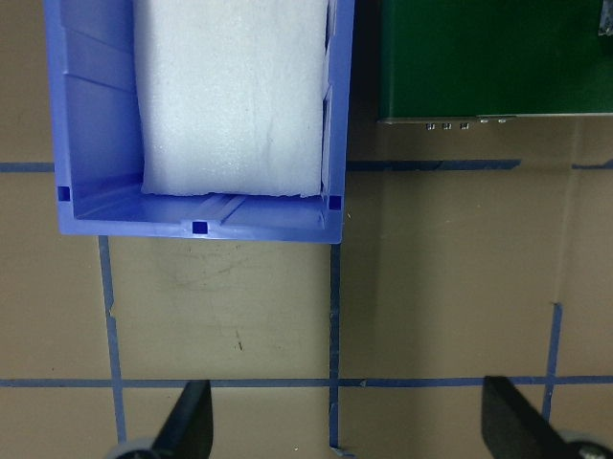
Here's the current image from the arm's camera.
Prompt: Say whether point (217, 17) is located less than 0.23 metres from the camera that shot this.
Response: no

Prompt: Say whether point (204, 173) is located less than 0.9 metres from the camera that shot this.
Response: yes

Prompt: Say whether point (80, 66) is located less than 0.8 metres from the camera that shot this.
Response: yes

